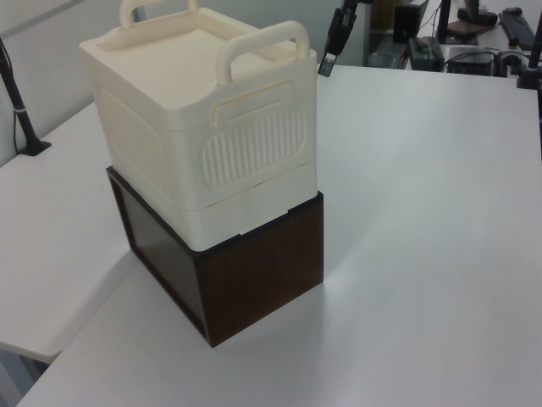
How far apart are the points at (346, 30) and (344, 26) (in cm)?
0.7
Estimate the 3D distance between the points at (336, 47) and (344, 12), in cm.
5.5
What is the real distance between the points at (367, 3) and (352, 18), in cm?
3.4
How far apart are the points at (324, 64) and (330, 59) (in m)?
0.013
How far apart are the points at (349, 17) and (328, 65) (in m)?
0.090
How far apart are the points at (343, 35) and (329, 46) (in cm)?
3.2
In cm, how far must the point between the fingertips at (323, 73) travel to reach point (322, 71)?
0.9
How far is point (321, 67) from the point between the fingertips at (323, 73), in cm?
1.4
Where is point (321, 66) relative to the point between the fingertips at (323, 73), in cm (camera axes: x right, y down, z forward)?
-0.5, -0.9, -1.1
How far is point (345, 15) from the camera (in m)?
0.812
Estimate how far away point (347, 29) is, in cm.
80.9
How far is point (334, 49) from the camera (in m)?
0.850
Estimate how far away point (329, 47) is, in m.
0.849
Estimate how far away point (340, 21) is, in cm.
80.3
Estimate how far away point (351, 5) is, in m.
0.816
